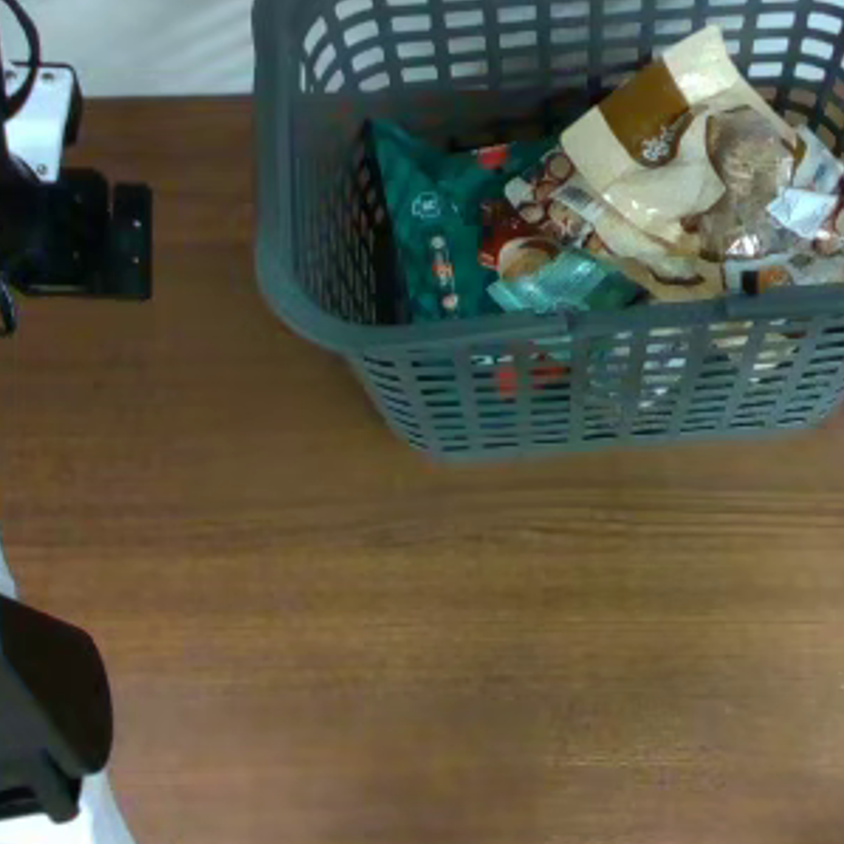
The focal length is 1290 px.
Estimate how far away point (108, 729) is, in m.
0.562
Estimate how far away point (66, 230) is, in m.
0.703
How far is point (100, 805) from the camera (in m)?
0.594
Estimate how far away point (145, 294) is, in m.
0.730
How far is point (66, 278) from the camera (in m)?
0.701
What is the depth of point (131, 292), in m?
0.725
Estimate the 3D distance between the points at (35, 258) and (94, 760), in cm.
29.2
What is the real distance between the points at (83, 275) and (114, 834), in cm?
29.8
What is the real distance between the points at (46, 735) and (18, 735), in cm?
1.0
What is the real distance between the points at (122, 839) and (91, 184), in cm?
34.9
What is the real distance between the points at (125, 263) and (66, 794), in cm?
31.9
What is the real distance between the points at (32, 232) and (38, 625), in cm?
25.5
